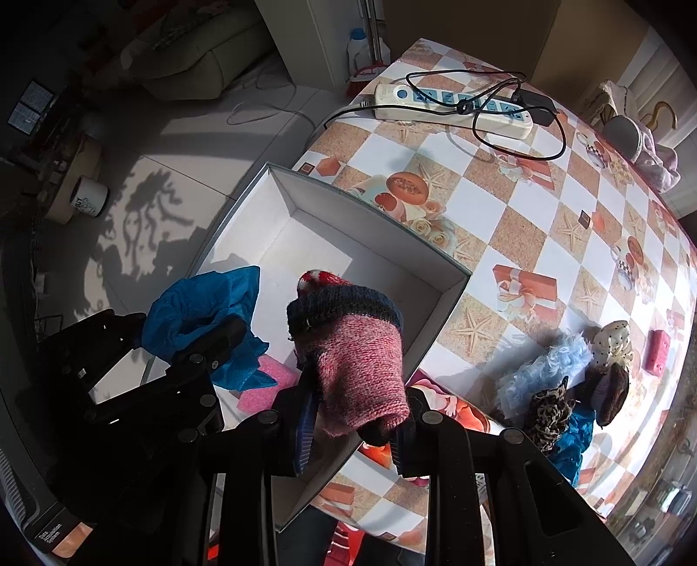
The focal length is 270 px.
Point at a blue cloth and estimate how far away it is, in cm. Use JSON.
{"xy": [194, 305], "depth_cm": 13.3}
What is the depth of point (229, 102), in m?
1.060
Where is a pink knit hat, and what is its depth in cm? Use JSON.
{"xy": [347, 327], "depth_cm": 8.6}
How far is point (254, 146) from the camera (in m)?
0.983
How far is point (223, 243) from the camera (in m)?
0.227
